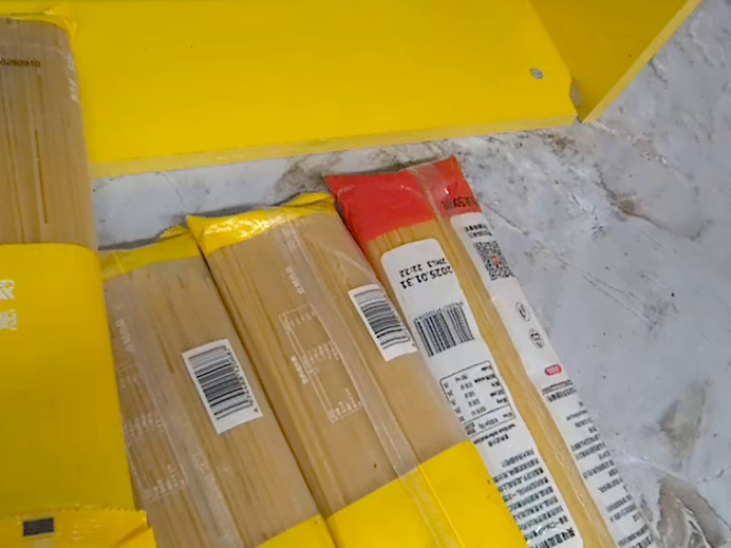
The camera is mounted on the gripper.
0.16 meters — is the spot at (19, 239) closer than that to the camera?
no

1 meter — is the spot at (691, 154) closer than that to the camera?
yes

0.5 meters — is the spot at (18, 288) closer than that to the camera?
yes

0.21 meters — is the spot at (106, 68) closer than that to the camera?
no

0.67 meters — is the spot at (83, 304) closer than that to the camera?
yes

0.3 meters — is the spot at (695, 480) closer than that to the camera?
no

